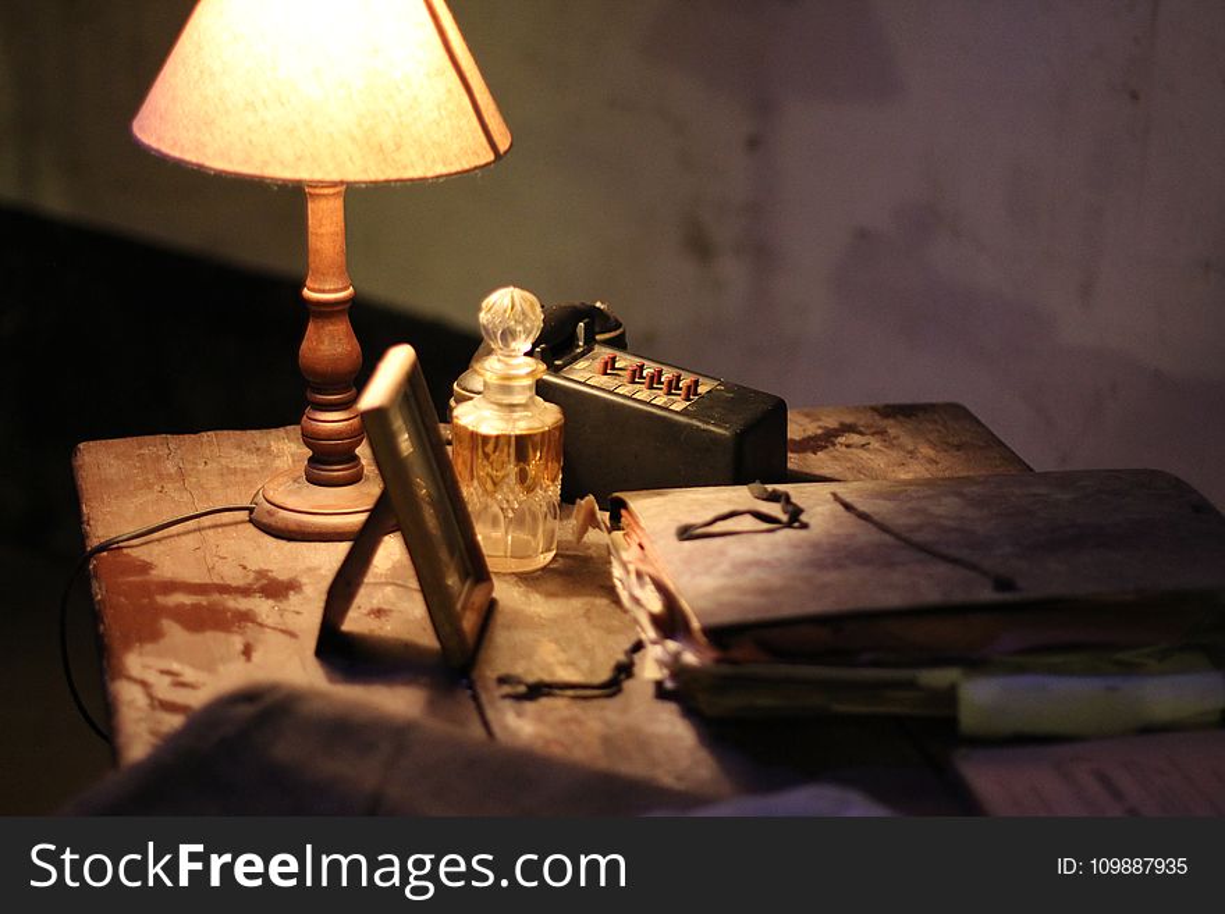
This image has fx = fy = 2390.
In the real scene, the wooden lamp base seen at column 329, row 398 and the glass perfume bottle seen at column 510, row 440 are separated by 0.15 m, point to point.
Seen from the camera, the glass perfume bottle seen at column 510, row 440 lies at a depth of 1.49 m.
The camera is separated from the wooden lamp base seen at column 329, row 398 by 1.56 m.
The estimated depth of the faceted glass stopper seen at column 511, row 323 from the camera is 1.49 m.
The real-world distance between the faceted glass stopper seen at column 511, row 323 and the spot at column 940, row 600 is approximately 0.34 m.
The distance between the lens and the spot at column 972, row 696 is 1.32 m.
